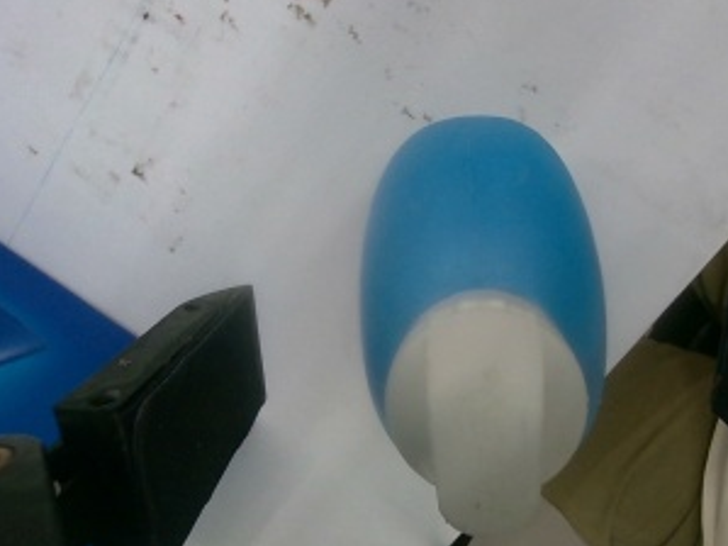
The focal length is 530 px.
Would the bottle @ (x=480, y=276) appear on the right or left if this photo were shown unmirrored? Right
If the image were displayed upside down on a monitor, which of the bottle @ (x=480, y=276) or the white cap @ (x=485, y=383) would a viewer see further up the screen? The white cap
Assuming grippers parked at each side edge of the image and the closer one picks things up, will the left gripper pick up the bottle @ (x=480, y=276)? No
